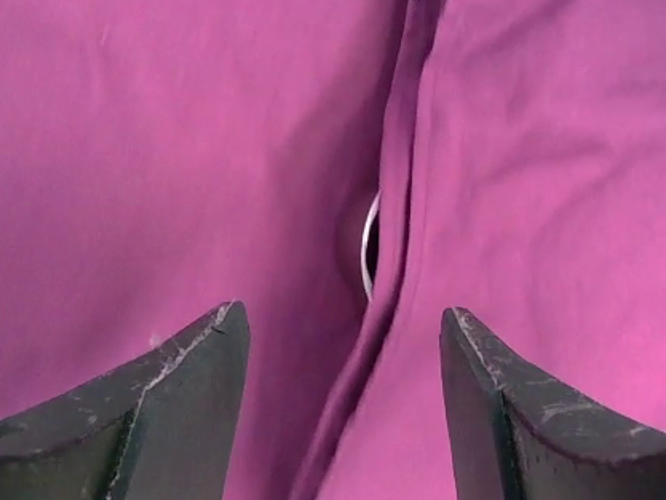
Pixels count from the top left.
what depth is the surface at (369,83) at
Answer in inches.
Roughly 9.3 in.
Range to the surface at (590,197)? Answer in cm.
Roughly 25.8 cm.
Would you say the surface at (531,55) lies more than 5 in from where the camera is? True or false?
True.
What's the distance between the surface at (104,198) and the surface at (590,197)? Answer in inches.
Roughly 7.4 in.
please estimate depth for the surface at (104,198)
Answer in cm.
Roughly 20.7 cm.
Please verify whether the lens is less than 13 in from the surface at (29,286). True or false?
True.
